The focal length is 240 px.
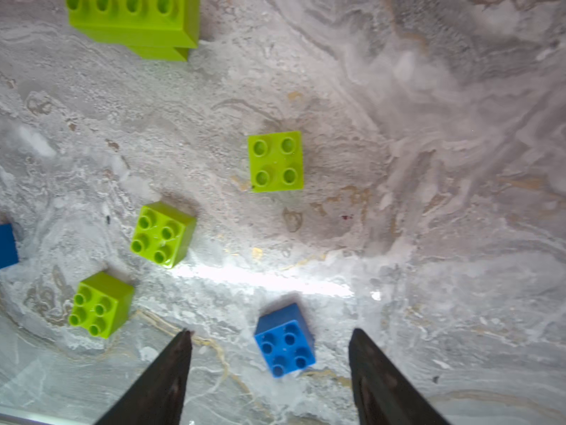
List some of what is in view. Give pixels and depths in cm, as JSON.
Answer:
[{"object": "small blue brick", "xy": [284, 340], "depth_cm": 15.5}]

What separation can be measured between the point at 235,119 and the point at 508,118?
6.46 inches

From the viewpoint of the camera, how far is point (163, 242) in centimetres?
15.3

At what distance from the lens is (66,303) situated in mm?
187

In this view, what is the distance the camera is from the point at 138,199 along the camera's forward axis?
169 millimetres

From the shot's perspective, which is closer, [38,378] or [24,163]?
[24,163]

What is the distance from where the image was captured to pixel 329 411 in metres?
0.19

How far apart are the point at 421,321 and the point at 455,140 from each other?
0.11m

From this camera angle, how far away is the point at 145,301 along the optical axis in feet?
0.60

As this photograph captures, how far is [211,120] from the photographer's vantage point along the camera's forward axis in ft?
0.52

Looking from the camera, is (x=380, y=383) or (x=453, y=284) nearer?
(x=380, y=383)

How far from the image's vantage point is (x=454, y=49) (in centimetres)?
14.4

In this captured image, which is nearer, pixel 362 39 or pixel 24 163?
pixel 362 39

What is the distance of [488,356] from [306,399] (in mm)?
129

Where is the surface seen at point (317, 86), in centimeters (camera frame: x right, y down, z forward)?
(2.1, -7.4, 15.1)

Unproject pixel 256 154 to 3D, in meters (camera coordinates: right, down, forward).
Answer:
(-0.016, -0.031, 0.137)

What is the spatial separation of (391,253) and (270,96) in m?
0.12

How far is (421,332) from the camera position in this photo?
0.17 metres
